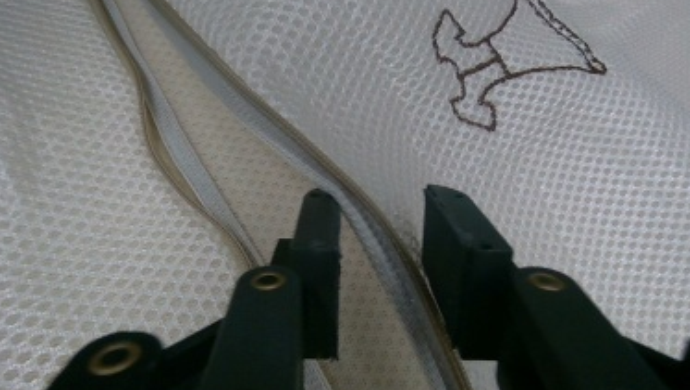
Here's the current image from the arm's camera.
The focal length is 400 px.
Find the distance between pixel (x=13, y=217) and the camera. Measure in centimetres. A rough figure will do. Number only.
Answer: 12
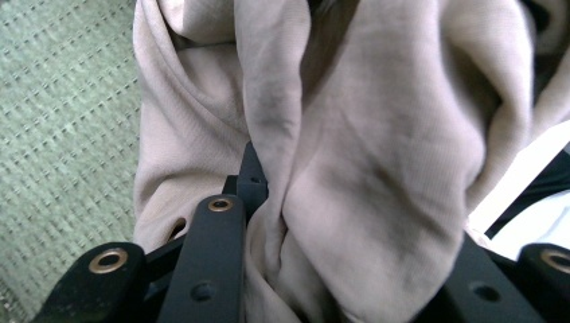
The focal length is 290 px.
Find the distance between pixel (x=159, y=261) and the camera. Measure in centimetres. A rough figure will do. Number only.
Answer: 7
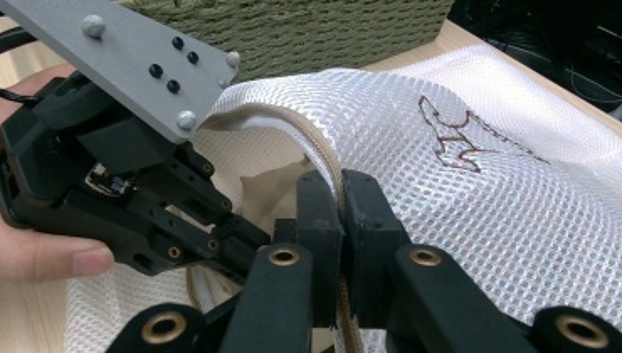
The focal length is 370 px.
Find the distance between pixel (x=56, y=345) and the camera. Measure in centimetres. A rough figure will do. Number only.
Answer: 20
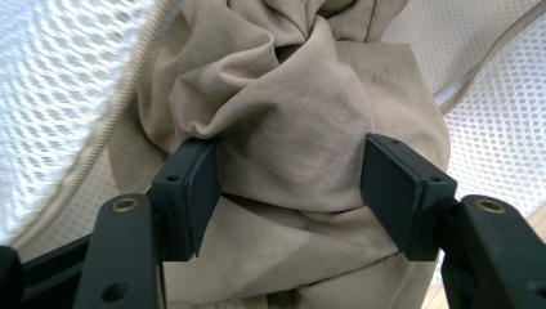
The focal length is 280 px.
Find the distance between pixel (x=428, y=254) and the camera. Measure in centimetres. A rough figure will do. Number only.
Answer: 8
